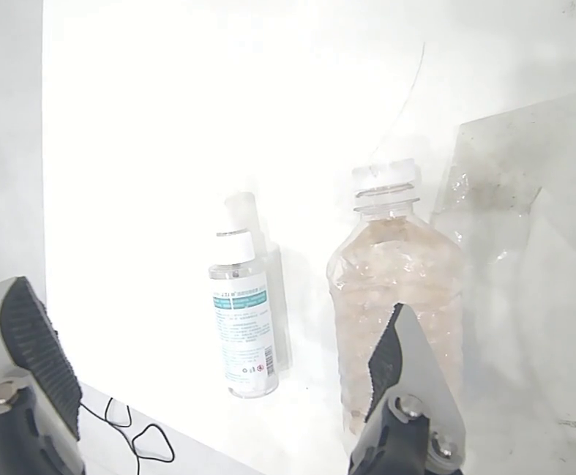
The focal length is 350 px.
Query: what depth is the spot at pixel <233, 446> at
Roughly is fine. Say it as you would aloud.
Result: Twenty-eight centimetres
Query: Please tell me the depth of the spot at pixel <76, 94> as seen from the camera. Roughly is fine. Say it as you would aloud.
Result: Twenty-seven centimetres
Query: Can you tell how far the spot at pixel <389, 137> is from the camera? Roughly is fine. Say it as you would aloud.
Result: Twenty-two centimetres
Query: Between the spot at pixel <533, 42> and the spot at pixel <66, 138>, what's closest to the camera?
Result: The spot at pixel <533, 42>
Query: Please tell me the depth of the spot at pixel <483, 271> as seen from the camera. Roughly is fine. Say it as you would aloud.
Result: Twenty-two centimetres
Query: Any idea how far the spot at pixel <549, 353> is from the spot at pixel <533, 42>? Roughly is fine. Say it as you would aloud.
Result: Seventeen centimetres
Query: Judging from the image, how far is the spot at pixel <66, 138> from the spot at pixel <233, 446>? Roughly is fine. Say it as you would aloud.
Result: Thirty centimetres
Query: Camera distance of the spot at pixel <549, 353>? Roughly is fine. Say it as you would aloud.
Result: Twenty-two centimetres
